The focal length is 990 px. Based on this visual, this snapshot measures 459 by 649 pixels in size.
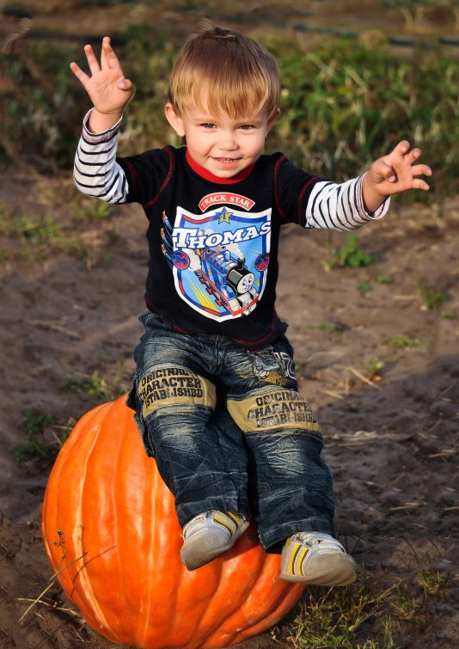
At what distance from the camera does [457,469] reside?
14.6 ft

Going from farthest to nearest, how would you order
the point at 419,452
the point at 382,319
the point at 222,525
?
the point at 382,319 → the point at 419,452 → the point at 222,525

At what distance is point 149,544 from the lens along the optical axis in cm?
308

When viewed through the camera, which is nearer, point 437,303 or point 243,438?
point 243,438

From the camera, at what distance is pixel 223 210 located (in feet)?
10.3

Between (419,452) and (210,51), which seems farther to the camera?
(419,452)

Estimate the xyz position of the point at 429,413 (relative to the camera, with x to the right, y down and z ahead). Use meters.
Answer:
(0.99, 0.44, 4.87)

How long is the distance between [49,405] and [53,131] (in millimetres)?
3025

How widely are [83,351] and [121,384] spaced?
15.8 inches

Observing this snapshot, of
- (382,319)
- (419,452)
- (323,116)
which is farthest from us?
(323,116)

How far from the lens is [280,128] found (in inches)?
286

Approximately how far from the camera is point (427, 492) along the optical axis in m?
4.30

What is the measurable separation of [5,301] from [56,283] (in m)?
0.38

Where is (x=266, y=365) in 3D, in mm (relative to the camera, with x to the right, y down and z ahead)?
(123, 135, 3232)

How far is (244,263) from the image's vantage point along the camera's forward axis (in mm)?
3168

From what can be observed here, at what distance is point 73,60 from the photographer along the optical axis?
7937mm

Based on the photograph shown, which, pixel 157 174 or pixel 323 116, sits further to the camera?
pixel 323 116

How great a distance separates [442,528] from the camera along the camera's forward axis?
406 cm

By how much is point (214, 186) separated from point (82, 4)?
25.2 feet

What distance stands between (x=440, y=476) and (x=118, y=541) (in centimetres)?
181

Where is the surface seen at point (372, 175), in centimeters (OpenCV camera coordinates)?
(43, -44, 295)

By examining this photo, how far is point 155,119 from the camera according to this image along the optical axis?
7.28m

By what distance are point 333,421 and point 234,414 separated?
5.56 feet
